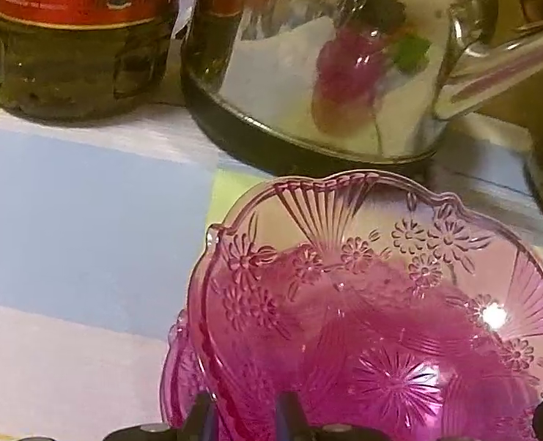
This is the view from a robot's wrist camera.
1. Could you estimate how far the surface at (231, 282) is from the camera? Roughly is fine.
Somewhere near 0.21 metres.
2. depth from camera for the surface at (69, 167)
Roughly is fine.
Around 0.34 metres.
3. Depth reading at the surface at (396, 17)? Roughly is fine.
Depth: 0.31 metres.
